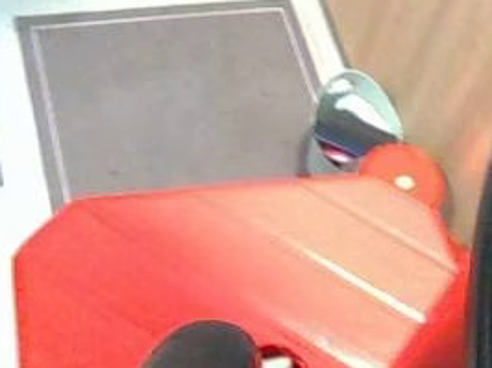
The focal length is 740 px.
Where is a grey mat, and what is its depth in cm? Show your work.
Pixel: (172, 95)
Edges: (34, 113), (315, 73)
Size in the image = √((315 - 34)² + (113 - 73)²) = 284 px
Physical size ≈ 41.7 cm
Distance = focal length · physical size / size in the image = 740 · 41.7 / 284 = 108.7 cm
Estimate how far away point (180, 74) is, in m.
1.112
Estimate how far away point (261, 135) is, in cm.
109.1
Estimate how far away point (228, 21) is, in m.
1.164
